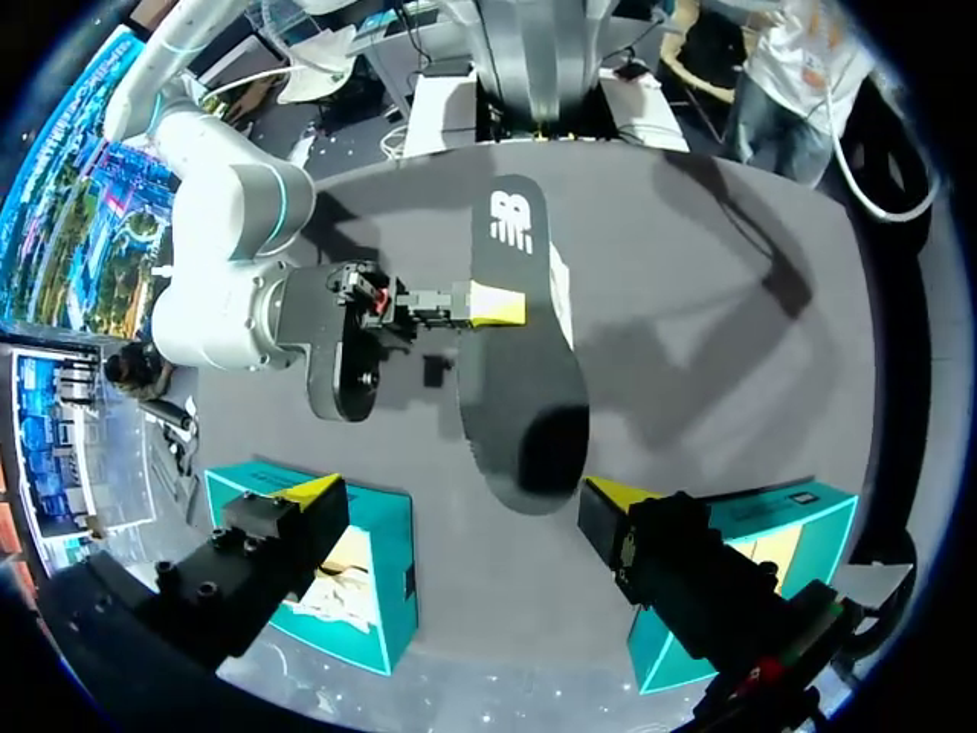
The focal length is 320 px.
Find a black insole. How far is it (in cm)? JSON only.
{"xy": [521, 381], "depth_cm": 21.4}
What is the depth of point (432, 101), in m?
0.781
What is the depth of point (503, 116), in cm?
78.0
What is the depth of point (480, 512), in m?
0.450
